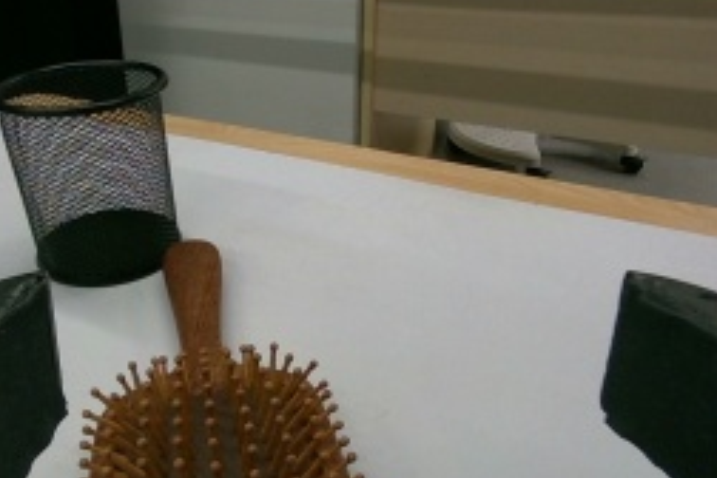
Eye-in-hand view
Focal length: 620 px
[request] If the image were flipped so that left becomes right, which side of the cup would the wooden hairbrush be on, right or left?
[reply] left
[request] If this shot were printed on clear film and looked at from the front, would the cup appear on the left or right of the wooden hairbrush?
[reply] left
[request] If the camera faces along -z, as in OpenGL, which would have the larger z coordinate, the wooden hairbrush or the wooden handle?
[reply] the wooden hairbrush
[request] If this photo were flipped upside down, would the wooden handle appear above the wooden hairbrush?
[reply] no
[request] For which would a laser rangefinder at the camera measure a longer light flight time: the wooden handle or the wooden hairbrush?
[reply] the wooden handle
